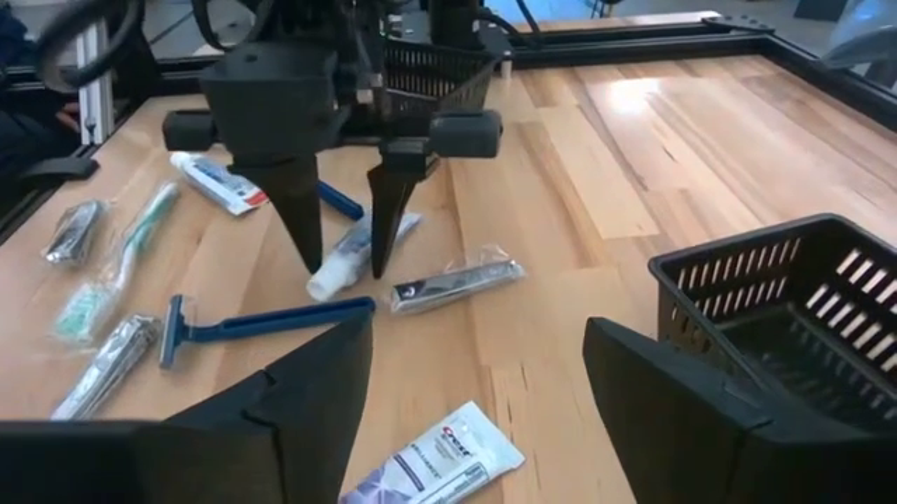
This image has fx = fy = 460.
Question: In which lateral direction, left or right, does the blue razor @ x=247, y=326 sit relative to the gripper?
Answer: left

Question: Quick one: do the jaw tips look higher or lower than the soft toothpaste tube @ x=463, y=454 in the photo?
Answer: higher

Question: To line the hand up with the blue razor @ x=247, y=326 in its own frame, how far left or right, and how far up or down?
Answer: left: 12.0 centimetres; down: 7.0 centimetres

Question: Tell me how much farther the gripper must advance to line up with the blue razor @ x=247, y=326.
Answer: around 12.5 centimetres

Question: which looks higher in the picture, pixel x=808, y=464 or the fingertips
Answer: the fingertips

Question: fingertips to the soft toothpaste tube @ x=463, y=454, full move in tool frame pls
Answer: left: 0.3 centimetres; down: 9.0 centimetres; forward: 5.4 centimetres

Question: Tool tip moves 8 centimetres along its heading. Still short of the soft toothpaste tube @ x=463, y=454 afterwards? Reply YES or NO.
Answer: NO

